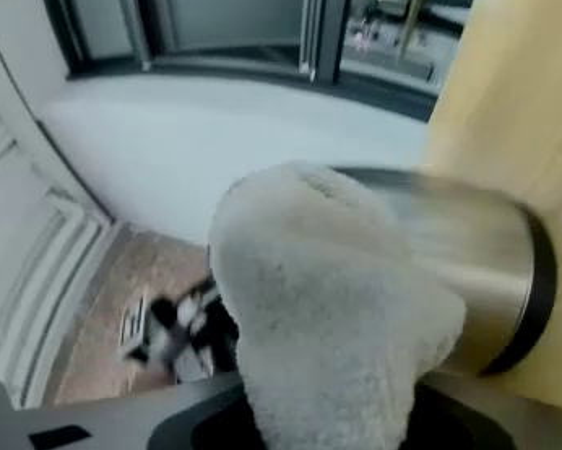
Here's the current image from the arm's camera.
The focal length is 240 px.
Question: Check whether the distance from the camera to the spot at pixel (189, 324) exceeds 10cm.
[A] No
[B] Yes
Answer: B

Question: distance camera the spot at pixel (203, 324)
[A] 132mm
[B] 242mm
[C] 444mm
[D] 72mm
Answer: B

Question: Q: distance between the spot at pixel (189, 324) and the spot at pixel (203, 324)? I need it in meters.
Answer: 0.022m

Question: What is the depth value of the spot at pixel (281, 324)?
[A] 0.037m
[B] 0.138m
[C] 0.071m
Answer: C

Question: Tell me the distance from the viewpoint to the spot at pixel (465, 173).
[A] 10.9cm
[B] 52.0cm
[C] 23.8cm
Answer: C

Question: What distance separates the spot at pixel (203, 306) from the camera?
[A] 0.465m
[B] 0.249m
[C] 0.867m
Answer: B

